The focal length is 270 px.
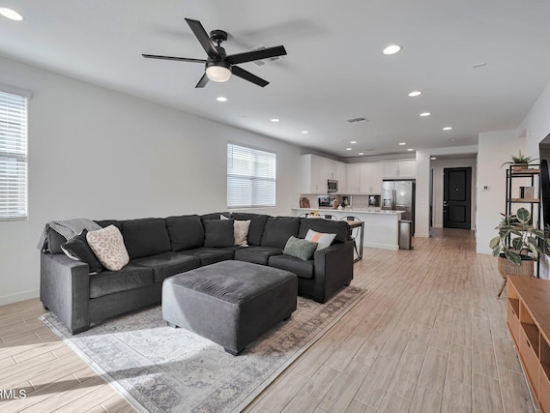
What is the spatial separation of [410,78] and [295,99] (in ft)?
4.95

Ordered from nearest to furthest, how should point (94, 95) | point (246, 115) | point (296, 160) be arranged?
point (94, 95) < point (246, 115) < point (296, 160)

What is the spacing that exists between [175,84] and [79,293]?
8.75 feet

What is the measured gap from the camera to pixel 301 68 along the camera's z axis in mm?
3070

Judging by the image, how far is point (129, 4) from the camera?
6.70ft

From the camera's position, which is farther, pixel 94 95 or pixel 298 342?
pixel 94 95

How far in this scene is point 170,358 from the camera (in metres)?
2.06

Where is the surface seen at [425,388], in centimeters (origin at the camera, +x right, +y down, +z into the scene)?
(98, 119, 183)

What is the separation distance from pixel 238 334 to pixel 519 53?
12.1ft

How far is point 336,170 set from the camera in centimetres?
911

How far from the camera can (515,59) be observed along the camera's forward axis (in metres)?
2.89

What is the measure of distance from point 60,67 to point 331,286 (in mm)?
4031

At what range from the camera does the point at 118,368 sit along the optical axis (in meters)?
1.93

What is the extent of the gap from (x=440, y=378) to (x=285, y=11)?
290cm

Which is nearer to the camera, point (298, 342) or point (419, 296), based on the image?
point (298, 342)

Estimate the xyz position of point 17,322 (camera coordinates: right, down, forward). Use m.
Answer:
(-2.47, 1.11, 2.56)

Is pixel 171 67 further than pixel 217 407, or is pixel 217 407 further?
pixel 171 67

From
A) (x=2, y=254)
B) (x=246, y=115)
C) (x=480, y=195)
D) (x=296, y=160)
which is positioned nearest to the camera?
(x=2, y=254)

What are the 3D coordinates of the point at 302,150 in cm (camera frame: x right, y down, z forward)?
(78, -164, 803)

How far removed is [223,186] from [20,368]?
4.07 meters

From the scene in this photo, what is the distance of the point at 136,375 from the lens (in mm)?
1853

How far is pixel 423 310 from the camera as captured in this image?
3.04m

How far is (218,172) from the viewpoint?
546 centimetres
